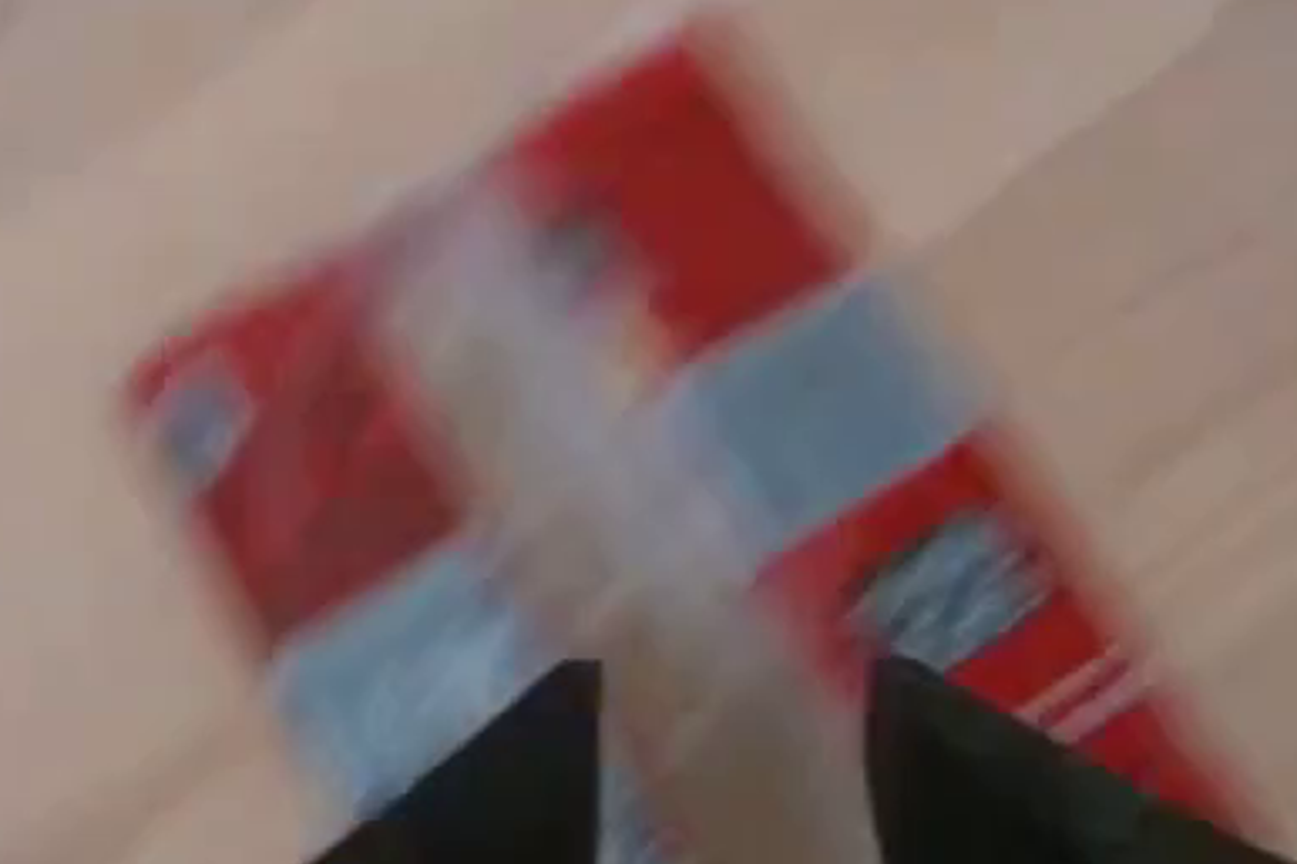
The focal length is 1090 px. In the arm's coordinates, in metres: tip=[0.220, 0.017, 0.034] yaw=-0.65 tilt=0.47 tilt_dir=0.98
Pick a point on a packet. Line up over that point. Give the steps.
Packet: pixel (656, 411)
Where the gripper would land: (712, 696)
Error right in the image ~ -0.008 m
Error up in the image ~ 0.040 m
Image right, in the arm's axes = (cos(yaw), sin(yaw)) = (cos(-0.65), sin(-0.65)) = (0.796, -0.605)
Image up, in the arm's axes = (-sin(yaw), cos(yaw)) = (0.605, 0.796)
Move = error right * image right + error up * image up = -0.008 * (0.796, -0.605) + 0.040 * (0.605, 0.796) = (0.018, 0.037) m
Target = tip + move = (0.220, 0.017) + (0.018, 0.037) = (0.238, 0.054) m
Distance to move = sqrt(0.018**2 + 0.037**2) = 0.041 m
Lined up before the move (within 0.02 m)? 0.041 >= 0.02, so no
